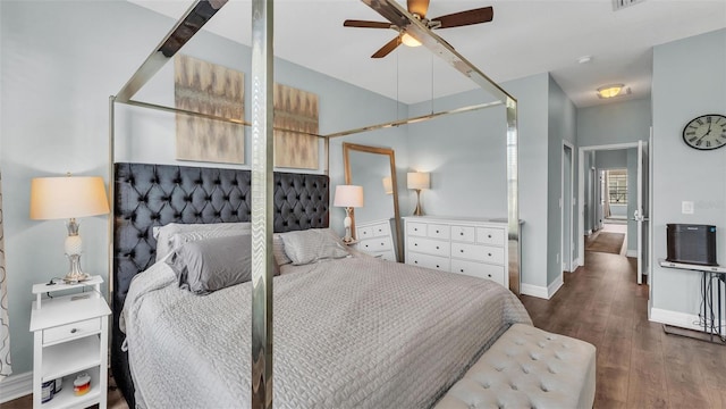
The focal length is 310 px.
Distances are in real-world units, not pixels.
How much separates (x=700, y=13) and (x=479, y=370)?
3295mm

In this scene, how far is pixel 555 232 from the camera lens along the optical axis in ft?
13.1

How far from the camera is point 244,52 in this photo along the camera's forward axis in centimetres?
283

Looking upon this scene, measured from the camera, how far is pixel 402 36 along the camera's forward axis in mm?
2076

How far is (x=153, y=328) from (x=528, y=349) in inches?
72.2

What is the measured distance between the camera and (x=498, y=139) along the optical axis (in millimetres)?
4059

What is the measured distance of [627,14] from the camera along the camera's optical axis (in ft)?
8.01

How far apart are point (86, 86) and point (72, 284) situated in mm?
1267

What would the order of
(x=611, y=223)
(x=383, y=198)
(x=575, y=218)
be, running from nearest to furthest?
(x=383, y=198), (x=575, y=218), (x=611, y=223)

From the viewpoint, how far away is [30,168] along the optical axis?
6.09 ft

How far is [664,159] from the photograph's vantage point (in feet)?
9.71

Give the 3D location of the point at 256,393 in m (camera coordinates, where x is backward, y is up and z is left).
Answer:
(-0.78, -0.48, 0.27)

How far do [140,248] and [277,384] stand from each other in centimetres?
175

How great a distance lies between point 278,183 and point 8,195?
170cm

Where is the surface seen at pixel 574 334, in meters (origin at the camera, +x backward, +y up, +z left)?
(-2.73, -1.15, -1.88)

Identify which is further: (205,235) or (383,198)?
(383,198)

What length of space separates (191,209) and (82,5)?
1475mm

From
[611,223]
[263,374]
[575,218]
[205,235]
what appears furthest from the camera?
[611,223]

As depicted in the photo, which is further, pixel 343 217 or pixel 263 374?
pixel 343 217

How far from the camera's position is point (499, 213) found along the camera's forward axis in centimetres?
406

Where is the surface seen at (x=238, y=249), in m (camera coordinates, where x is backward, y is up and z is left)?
(-2.02, -0.29, 0.81)

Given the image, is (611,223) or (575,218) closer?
(575,218)

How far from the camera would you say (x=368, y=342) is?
47.4 inches
